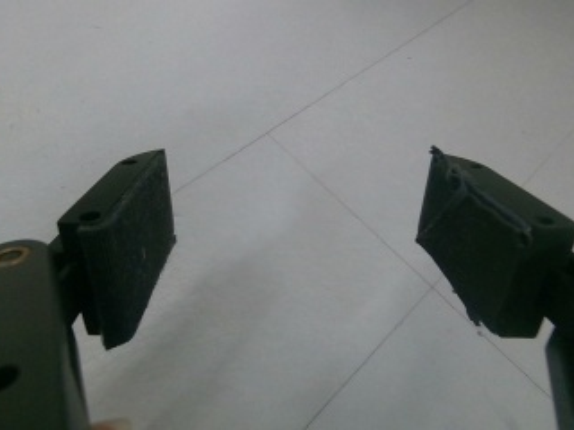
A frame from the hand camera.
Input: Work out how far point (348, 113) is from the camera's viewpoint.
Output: around 185 millimeters
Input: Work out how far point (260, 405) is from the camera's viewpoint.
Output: around 121 millimeters
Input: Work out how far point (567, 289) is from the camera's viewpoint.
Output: around 76 millimeters
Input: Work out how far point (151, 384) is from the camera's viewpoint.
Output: around 120 millimeters
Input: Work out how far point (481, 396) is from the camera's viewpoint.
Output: around 132 millimeters
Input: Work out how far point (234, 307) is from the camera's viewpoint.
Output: around 135 millimeters
